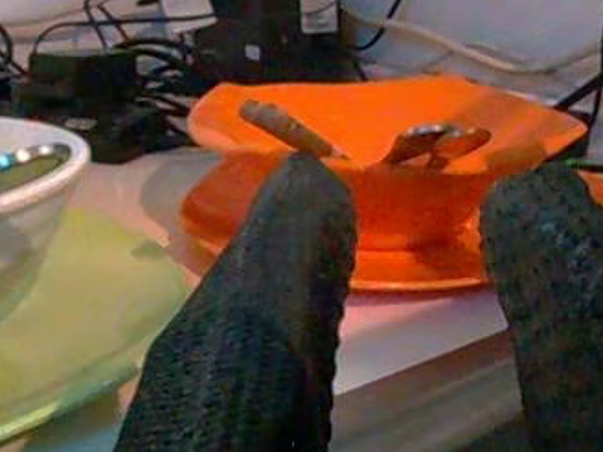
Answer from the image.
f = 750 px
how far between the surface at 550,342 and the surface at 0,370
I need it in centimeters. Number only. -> 21.7
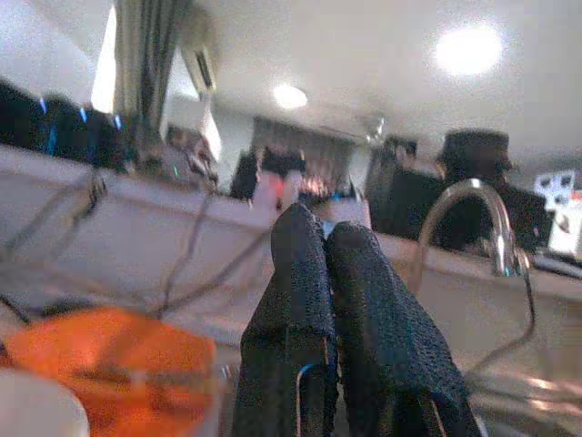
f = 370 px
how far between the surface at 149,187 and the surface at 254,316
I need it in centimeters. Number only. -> 54.1
